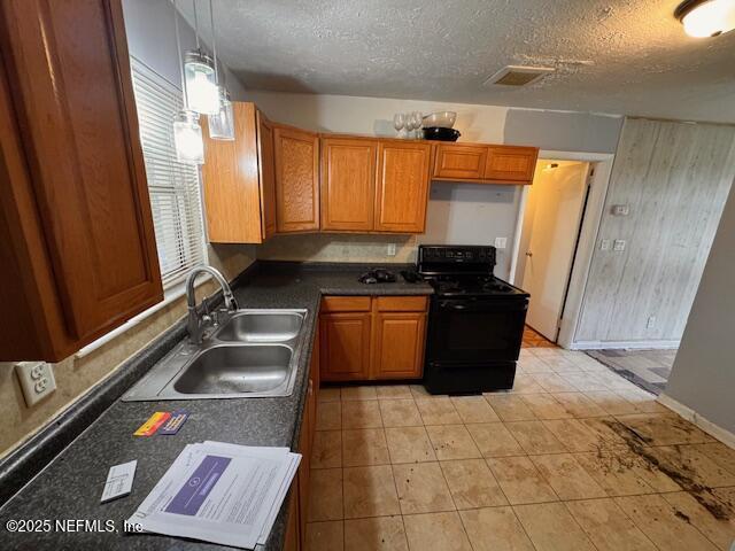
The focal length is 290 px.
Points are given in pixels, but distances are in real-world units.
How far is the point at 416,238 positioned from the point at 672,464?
240cm

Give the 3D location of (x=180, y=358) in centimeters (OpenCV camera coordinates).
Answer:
(-82, 37, 129)

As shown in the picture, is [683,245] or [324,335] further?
[683,245]

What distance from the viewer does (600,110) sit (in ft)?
8.88

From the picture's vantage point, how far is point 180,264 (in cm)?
157

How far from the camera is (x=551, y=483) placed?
1.73 m

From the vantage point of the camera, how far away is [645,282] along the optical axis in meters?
3.24

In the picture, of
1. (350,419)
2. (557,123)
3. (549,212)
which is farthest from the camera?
(549,212)

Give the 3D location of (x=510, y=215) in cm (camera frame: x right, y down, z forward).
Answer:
(144, -61, 296)

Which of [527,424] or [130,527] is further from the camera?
[527,424]

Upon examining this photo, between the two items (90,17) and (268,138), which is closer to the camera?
(90,17)

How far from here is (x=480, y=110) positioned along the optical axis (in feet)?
8.85

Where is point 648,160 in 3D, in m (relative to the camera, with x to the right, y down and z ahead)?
(2.80, -1.15, 2.92)

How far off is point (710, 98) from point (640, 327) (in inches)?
91.4

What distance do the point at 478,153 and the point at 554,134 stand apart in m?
0.98

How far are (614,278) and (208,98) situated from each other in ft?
13.0

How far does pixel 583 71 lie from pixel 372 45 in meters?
1.42

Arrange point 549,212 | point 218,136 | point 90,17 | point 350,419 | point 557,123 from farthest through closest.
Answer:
point 549,212 > point 557,123 > point 350,419 > point 218,136 > point 90,17

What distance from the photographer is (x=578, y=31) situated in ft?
4.94

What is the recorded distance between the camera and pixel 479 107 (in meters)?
2.69

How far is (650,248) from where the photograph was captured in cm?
314

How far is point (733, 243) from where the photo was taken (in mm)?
2062

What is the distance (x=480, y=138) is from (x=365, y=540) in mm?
3089
